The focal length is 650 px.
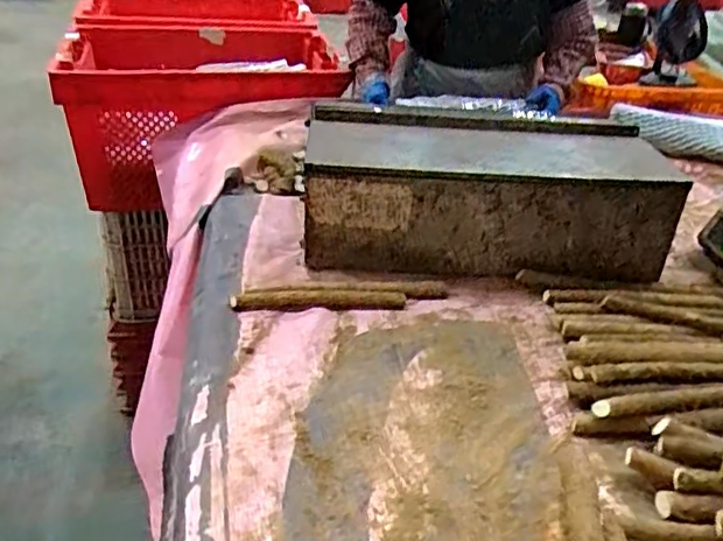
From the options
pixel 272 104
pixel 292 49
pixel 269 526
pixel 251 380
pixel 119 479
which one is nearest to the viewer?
pixel 269 526

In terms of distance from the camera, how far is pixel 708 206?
1151 millimetres

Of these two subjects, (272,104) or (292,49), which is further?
(292,49)

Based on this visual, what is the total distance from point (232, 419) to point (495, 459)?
0.265m

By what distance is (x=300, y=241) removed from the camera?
37.22 inches

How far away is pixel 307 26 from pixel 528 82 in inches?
21.38

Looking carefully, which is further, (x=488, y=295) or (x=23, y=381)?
(x=23, y=381)

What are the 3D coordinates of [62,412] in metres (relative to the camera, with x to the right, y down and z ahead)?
(-0.854, 0.405, 1.860)

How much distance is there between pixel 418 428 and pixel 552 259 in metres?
0.354

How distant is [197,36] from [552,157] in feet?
3.008

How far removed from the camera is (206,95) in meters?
1.301

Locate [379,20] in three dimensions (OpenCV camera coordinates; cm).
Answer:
(3.5, -48.7, 126.8)

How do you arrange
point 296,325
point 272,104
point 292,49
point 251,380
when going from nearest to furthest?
point 251,380
point 296,325
point 272,104
point 292,49

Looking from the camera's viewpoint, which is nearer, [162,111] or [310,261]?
[310,261]

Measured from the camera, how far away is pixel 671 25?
4.645 ft

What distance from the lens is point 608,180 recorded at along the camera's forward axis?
0.823 m

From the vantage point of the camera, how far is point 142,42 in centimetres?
141.8

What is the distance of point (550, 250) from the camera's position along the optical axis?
0.898 metres

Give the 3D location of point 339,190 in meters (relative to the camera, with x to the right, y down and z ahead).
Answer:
(-0.028, -0.104, 0.849)

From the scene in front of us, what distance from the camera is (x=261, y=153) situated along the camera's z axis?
1154 mm

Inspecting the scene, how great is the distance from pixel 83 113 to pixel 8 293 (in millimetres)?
1042

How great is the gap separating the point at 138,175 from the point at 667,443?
1200 mm

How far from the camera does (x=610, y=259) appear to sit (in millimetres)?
897
